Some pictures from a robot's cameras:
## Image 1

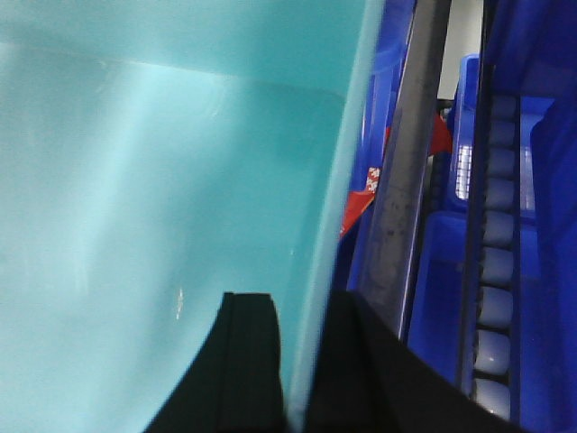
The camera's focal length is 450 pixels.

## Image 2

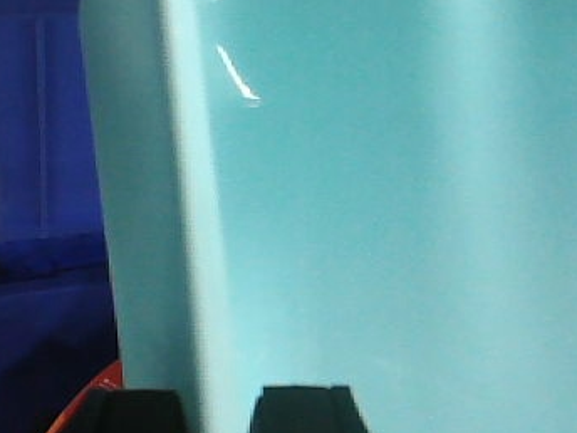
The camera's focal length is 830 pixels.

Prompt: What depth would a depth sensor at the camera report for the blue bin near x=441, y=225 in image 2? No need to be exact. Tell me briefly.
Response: It's roughly 9 inches from the lens.

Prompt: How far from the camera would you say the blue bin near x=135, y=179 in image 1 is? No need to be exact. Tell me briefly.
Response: It's roughly 8 inches from the lens.

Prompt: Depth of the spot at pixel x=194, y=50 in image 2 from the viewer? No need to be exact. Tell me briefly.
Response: 5 inches from the camera.

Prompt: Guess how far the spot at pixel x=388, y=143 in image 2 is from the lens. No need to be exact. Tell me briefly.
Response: Looks like 9 inches.

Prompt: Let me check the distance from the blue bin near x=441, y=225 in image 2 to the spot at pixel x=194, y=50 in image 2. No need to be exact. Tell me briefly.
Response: Close to 5 inches.

